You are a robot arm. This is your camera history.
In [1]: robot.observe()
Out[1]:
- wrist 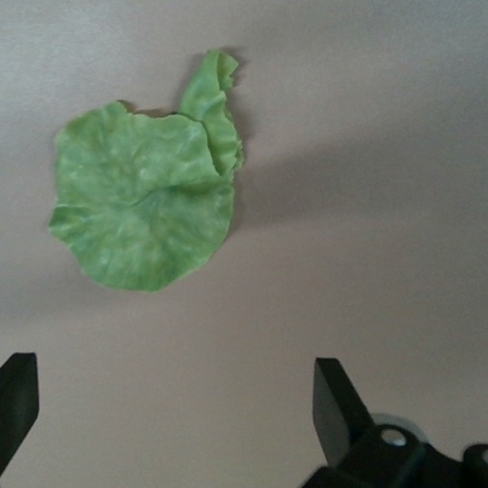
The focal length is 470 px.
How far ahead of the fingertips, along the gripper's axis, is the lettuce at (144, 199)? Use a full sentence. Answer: The along-axis distance from the fingertips to the lettuce at (144, 199) works out to 10.4 cm.
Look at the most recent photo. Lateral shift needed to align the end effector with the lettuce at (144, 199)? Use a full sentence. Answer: Taken left-right from the claw, the lettuce at (144, 199) is located 2.4 cm left.
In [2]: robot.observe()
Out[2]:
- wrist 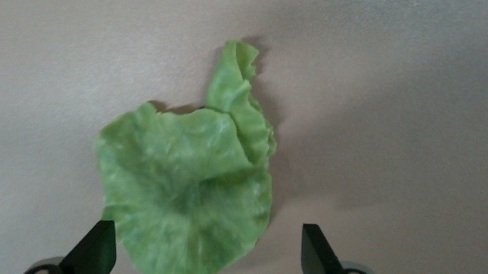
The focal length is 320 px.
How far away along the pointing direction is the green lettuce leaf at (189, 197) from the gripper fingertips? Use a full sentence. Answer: In the gripper's forward direction, the gap from the tips to the green lettuce leaf at (189, 197) measures 1.8 cm.
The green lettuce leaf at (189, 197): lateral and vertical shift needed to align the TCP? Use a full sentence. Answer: Getting the TCP in line with the green lettuce leaf at (189, 197) takes 1.2 cm left and 1.6 cm up.
